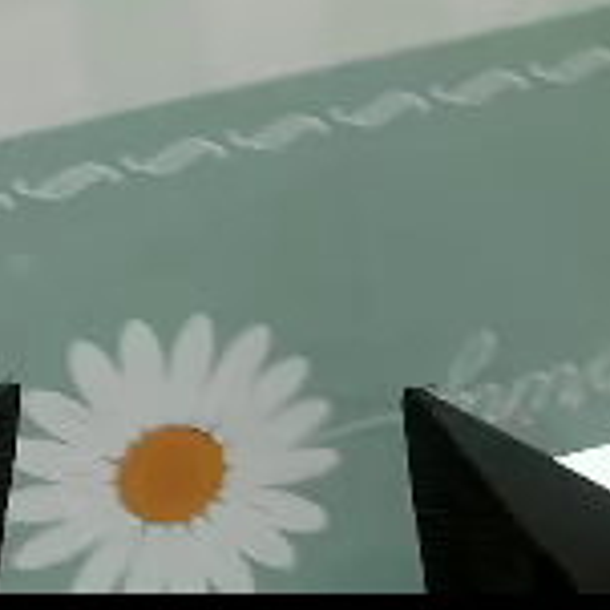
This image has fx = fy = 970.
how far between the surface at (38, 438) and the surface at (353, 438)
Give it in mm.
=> Close to 110 mm.
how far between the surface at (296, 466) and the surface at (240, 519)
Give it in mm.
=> Close to 27 mm.
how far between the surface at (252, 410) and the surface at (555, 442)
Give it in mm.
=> Close to 119 mm.
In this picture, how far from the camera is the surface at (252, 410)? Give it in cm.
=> About 33.7 cm.
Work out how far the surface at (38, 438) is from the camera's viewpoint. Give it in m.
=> It's roughly 0.318 m from the lens.
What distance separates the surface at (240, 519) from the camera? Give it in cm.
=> Close to 34.6 cm.
